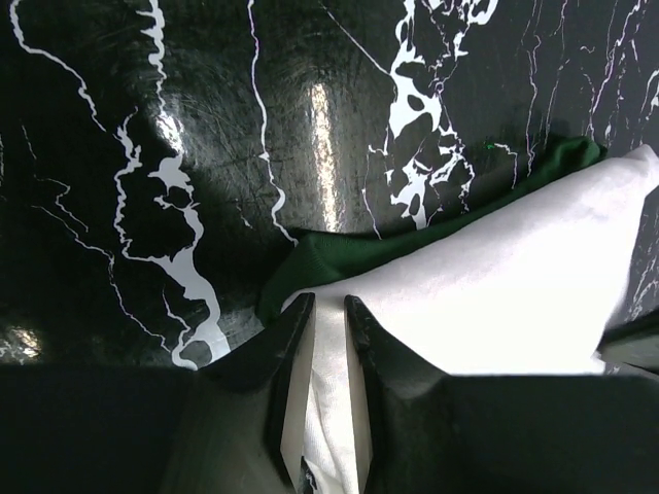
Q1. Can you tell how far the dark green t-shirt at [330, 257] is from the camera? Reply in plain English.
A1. Its depth is about 15.2 cm.

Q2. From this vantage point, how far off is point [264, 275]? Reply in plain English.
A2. Roughly 14.5 cm.

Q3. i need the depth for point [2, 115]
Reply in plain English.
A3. That's 8.9 cm.

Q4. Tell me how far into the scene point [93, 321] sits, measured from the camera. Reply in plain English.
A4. Its depth is about 11.8 cm.

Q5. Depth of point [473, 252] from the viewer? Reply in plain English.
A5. About 17.2 cm.

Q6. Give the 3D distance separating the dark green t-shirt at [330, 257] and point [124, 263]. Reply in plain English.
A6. About 7.0 cm, straight-line.

